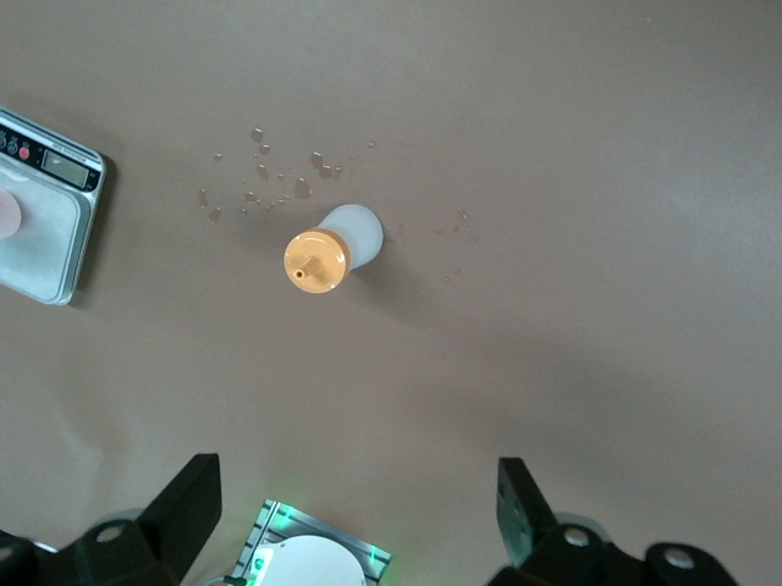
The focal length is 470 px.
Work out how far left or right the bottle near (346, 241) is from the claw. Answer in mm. left by 29 millimetres
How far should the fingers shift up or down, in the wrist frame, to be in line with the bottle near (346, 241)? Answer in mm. up by 77 millimetres
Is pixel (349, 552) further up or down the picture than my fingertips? down
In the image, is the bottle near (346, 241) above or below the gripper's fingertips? above
